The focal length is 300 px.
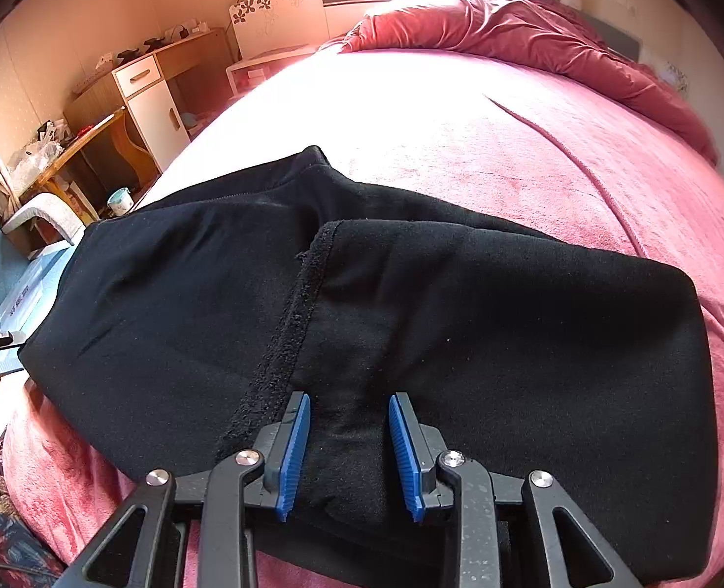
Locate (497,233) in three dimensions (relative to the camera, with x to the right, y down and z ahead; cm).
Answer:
(6.3, -2.9, 13.0)

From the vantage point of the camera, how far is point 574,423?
0.100 m

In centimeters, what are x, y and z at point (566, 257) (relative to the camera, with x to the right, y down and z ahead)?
(9.3, -1.9, 11.4)

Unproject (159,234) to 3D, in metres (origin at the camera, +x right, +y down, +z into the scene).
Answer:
(-0.155, -0.050, 0.193)

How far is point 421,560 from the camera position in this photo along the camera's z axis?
0.083 metres

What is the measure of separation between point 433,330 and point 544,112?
0.461m

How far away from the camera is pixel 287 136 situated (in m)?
0.313

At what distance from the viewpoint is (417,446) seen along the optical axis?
0.083 metres

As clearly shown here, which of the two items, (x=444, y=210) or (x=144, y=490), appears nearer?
(x=144, y=490)

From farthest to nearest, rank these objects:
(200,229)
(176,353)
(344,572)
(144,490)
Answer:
(200,229), (176,353), (344,572), (144,490)

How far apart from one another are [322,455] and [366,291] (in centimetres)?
7.4

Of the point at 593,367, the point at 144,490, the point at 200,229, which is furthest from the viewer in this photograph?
the point at 200,229

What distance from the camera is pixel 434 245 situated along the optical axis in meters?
0.134

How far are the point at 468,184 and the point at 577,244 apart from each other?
0.097 meters

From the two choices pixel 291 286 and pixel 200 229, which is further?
pixel 200 229

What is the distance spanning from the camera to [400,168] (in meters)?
0.241

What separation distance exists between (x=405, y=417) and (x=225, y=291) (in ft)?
0.405

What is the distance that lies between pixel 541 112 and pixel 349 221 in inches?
17.00

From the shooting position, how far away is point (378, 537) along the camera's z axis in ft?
0.296

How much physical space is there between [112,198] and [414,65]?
118.4 cm

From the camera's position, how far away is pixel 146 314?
6.47 inches

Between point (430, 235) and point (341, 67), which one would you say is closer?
point (430, 235)

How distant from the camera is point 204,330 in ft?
0.503
